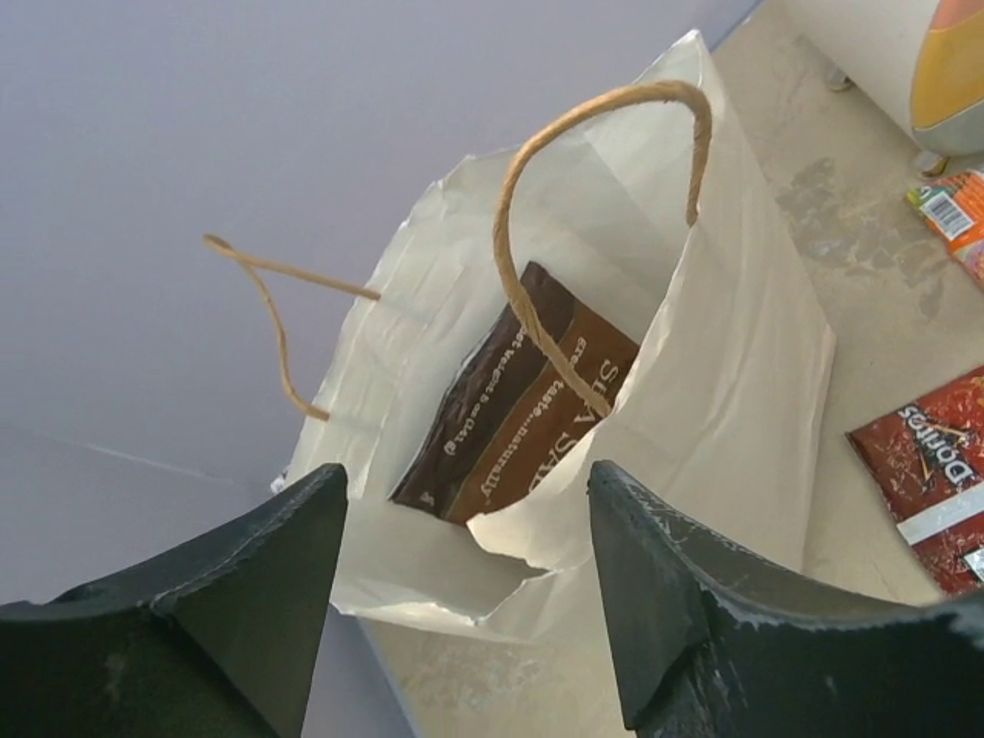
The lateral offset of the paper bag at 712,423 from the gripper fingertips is 95 mm right.
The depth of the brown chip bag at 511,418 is 370 mm.
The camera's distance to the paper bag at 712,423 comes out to 243 mm.
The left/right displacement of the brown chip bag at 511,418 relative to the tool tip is 16 mm right.
